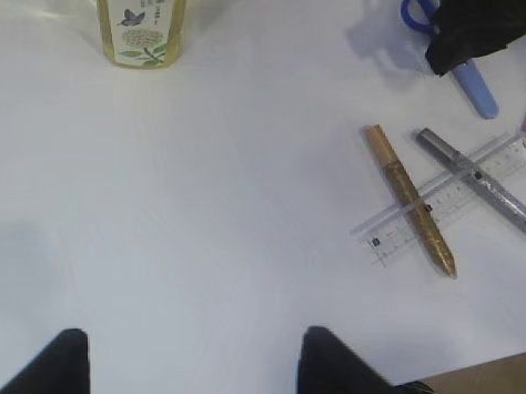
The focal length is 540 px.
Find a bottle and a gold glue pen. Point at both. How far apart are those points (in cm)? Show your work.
Bottle: at (141, 6), depth: about 34.2 cm
Gold glue pen: at (407, 194), depth: about 41.8 cm
Difference in the image plane: about 22.7 cm
Depth difference = 41.8 - 34.2 = 7.6 cm
Straight-line distance = sqrt(difference in the image plane^2 + depth difference^2) = sqrt(22.7^2 + 7.6^2) = 23.9 cm
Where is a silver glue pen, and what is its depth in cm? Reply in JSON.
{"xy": [484, 184], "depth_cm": 42.4}
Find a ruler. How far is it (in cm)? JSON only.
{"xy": [506, 157], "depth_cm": 43.7}
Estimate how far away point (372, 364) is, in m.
0.398
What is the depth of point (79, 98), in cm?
41.9
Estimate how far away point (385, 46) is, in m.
0.452
